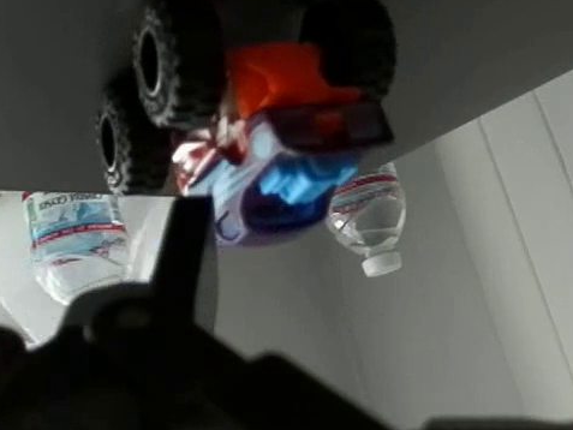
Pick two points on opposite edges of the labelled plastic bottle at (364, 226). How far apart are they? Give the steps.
Physical size ≈ 5.2 cm
Edge pixels: (335, 236), (404, 213)
Size in the image = √((404 - 335)² + (236 - 213)²) = 73 px
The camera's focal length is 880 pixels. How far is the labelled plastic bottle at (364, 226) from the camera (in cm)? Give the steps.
Distance = focal length × physical size / size in the image = 880 × 5.2 / 73 = 62.7 cm
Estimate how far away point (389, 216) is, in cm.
63.1
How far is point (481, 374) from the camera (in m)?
1.133
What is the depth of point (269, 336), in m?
1.171
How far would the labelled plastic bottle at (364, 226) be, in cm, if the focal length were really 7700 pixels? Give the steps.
Distance = focal length × physical size / size in the image = 7700 × 5.2 / 73 = 548.5 cm
